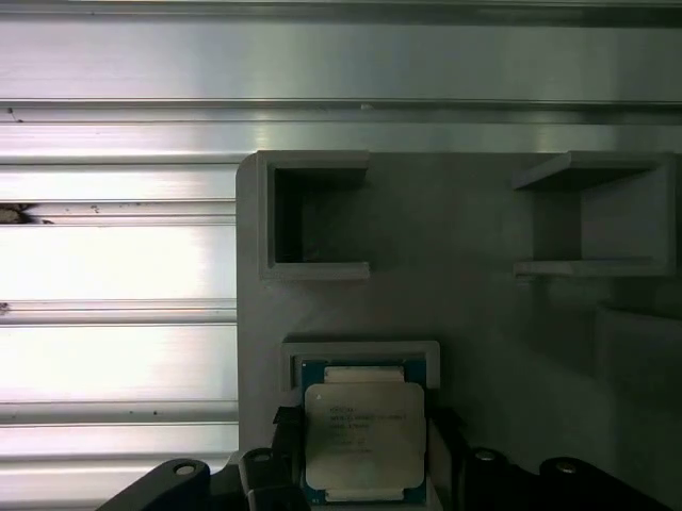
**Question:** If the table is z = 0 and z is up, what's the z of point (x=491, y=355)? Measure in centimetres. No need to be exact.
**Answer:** 0 cm

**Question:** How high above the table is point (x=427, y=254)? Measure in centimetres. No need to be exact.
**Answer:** 0 cm

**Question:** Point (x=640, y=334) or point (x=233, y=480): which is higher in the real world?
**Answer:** Point (x=233, y=480)

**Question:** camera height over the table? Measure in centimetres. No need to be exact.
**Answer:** 17 cm

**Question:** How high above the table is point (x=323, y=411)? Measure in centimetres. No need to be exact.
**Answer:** 2 cm

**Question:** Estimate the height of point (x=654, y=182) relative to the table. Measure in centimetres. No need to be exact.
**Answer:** 4 cm

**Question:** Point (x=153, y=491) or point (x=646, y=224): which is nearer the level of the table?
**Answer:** Point (x=646, y=224)

